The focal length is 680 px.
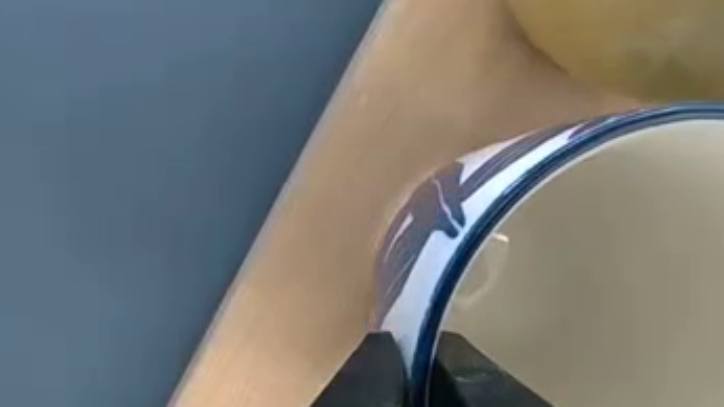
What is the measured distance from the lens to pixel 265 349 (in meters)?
0.20

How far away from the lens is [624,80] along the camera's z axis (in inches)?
6.32

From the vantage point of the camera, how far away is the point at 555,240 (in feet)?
0.48

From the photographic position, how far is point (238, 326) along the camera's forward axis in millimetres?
200

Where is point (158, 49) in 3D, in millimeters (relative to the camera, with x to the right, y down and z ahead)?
(-66, -50, 228)

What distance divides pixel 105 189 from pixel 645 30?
0.558 feet

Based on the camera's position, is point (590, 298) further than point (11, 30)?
No

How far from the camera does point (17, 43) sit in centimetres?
22.0

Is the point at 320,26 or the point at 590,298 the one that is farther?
the point at 320,26

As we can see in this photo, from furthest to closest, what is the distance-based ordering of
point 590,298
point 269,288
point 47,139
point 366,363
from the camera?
point 47,139 → point 269,288 → point 590,298 → point 366,363

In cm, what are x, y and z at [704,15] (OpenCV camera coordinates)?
(5.8, -3.2, 11.8)

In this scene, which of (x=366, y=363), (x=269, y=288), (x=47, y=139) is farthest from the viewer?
(x=47, y=139)

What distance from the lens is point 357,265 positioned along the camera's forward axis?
0.674 feet

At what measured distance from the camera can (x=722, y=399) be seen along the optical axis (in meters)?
0.13

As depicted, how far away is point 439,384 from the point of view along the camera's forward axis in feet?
0.29

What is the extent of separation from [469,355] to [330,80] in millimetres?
160

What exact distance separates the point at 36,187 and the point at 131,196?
0.03m

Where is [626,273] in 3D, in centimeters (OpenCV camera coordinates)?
(5.4, 1.4, 14.0)

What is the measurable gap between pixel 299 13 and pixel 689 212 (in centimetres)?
15.1

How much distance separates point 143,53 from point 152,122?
22mm

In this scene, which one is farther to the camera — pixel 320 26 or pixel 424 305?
pixel 320 26

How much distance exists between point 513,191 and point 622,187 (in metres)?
0.04

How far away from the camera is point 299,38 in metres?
0.24
